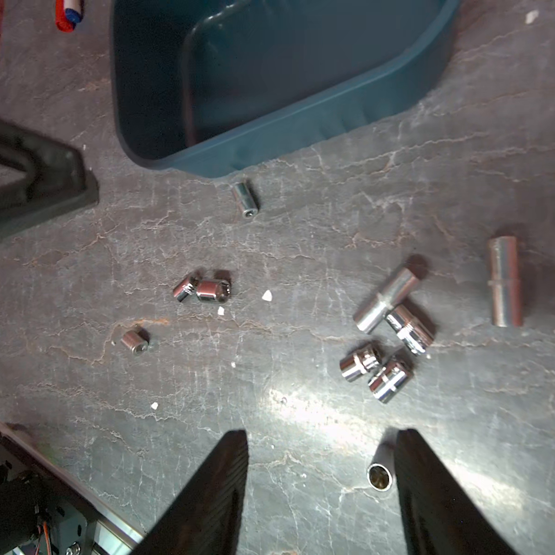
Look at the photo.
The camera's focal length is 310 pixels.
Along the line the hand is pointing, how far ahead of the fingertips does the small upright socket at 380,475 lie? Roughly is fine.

0.06 metres

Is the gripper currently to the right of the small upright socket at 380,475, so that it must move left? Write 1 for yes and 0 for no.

0

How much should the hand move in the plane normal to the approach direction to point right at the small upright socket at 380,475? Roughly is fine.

0.04 metres right and 0.10 metres down

